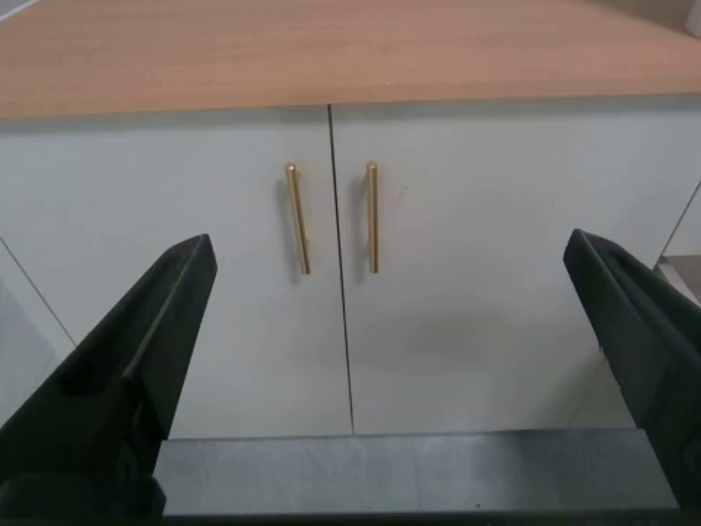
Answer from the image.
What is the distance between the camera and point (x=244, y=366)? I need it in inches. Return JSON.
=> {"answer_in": 29.9}
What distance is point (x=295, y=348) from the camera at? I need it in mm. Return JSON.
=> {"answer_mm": 735}
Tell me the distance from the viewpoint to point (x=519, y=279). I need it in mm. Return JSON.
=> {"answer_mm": 641}
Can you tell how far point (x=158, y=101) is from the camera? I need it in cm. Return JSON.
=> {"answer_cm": 44.2}
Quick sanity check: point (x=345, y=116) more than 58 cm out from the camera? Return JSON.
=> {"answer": false}
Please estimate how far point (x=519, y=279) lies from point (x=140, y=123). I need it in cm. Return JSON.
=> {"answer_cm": 49.3}
